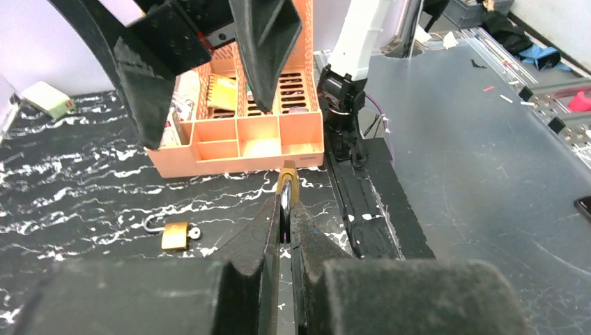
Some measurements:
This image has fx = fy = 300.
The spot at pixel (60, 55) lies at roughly 72.3 cm from the camera.
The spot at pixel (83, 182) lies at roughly 59.9 cm from the camera.
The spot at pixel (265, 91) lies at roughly 17.2 cm from the camera.
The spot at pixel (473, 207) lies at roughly 54.7 cm from the camera.
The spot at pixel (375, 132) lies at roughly 66.2 cm from the camera.
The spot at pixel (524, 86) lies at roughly 72.1 cm from the camera.
